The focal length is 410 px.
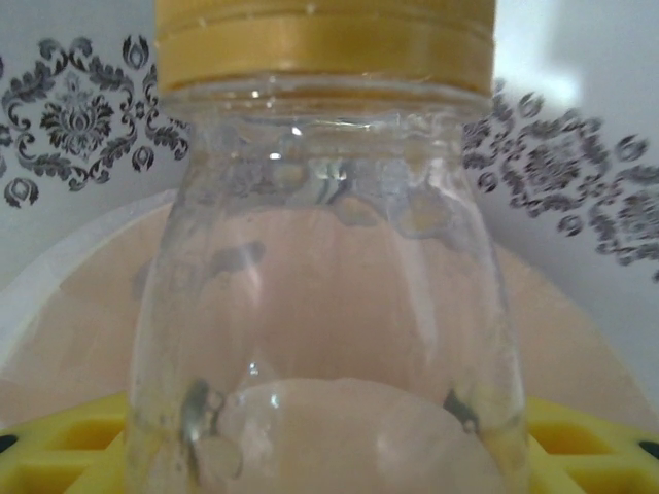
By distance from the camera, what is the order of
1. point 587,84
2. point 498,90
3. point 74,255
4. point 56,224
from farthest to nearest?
point 498,90 → point 587,84 → point 56,224 → point 74,255

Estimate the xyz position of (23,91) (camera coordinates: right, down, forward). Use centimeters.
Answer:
(-11.8, -6.3, 15.8)

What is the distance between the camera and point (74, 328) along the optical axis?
15.9 cm

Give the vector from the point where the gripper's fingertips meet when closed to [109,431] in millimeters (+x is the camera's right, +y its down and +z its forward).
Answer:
(-38, -2, -23)

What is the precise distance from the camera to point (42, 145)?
6.89 inches

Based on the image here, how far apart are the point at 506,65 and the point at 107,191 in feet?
0.797

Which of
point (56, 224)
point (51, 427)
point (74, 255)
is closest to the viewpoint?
point (51, 427)

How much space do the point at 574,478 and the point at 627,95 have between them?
23.7 cm

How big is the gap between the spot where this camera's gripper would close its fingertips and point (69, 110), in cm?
16.9

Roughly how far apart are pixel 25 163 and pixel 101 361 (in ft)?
0.302

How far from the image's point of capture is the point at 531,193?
0.878 feet

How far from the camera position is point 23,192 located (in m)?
0.180

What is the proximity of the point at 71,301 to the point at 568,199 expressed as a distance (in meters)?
0.279

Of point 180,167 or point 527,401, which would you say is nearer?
point 527,401

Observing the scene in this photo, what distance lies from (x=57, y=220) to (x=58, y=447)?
16.9cm

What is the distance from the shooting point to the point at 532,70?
0.238 metres

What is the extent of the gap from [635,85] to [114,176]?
280 millimetres

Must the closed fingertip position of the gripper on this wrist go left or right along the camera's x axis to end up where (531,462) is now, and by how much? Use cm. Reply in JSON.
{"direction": "right", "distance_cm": 3.0}

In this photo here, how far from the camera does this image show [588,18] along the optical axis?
213 mm

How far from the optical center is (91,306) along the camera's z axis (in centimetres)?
16.8

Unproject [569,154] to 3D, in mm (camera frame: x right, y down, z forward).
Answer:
(151, -58, 245)

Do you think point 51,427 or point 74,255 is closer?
point 51,427

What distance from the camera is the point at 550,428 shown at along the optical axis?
2.75 inches

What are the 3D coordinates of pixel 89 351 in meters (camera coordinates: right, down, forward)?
(-0.094, 0.041, 0.161)

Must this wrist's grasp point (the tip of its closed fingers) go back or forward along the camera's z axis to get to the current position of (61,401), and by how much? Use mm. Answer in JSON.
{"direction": "forward", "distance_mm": 50}

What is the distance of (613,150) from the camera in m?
0.230

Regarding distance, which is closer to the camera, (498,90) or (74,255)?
(74,255)
